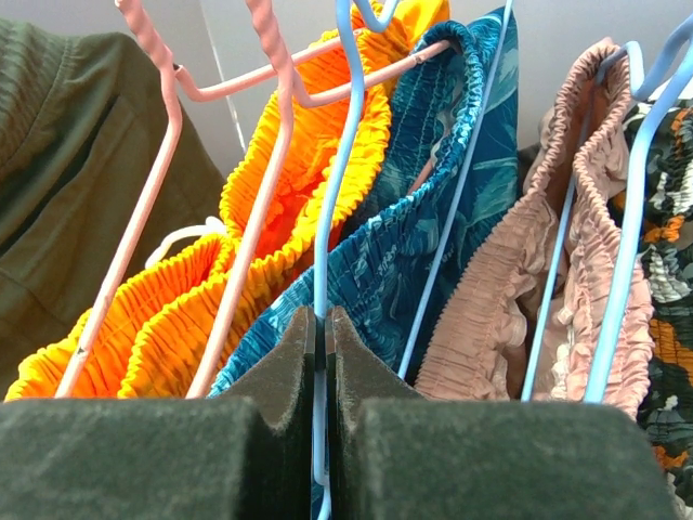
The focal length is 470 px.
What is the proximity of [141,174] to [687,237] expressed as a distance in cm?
32.8

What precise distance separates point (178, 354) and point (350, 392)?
115 mm

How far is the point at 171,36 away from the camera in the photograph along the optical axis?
616 millimetres

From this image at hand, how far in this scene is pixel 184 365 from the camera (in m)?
0.176

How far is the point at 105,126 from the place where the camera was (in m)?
0.296

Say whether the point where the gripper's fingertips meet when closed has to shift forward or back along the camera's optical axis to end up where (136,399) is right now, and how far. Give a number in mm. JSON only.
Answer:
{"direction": "back", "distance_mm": 115}

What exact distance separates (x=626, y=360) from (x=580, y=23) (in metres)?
0.338

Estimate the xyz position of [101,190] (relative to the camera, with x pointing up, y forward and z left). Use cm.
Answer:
(4.6, 30.2, 16.2)

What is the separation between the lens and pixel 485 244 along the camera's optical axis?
0.817 feet

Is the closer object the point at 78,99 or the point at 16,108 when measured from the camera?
the point at 16,108

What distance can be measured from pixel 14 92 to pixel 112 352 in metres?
0.165

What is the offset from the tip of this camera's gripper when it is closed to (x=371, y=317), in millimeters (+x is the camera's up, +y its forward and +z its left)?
(-9, 68, -20)

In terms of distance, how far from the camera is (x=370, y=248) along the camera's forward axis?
0.670 feet

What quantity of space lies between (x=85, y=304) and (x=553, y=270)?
0.959ft

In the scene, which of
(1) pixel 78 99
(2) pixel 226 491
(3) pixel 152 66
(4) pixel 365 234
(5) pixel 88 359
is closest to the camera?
(2) pixel 226 491

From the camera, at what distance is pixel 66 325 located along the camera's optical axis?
30.7cm

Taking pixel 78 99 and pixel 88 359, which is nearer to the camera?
pixel 88 359

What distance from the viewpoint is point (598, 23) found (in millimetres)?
391

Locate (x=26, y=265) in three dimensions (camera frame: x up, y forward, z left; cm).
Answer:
(-0.4, 27.1, 19.2)

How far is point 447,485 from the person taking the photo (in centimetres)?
3.0

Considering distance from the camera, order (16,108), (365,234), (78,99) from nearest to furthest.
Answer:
(365,234)
(16,108)
(78,99)

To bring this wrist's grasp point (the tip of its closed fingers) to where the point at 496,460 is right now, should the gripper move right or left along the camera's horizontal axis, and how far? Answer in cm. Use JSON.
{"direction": "right", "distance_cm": 1.8}

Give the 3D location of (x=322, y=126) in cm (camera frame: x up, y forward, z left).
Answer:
(6.8, 24.1, 1.3)

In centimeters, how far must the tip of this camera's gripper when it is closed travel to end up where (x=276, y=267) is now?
4.7

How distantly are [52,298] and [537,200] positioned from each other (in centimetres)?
29.2

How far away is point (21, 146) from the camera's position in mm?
253

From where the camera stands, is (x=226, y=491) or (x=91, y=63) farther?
(x=91, y=63)
